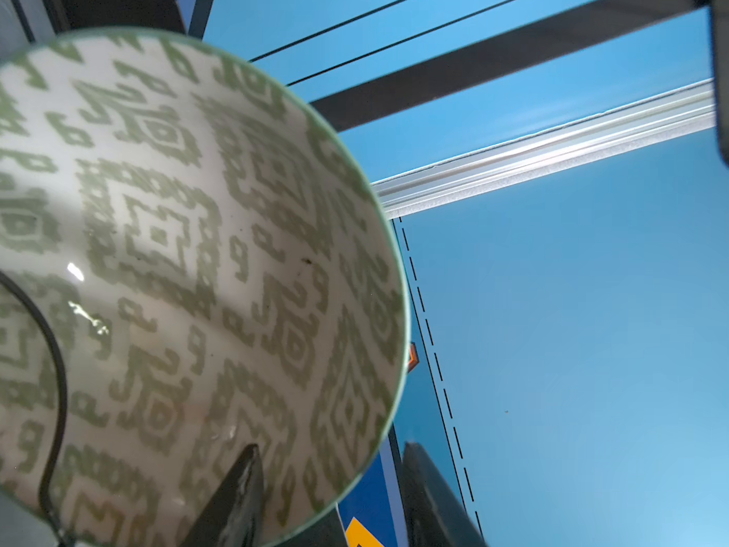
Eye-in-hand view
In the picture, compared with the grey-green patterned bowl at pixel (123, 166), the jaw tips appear lower.
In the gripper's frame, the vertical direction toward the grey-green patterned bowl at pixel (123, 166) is up.
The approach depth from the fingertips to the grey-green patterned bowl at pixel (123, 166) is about 39 mm.
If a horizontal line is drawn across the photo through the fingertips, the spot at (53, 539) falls below it.
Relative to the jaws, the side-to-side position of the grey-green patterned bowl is 63 mm to the left.
